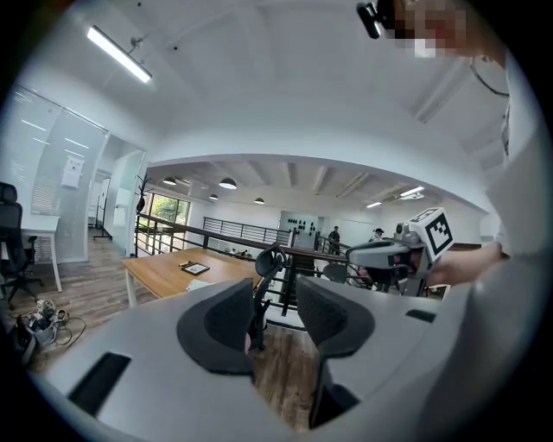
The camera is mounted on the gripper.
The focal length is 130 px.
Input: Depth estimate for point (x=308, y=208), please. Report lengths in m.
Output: 7.44m
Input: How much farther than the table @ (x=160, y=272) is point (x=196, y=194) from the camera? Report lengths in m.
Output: 5.23m
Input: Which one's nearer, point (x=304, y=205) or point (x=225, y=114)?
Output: point (x=225, y=114)
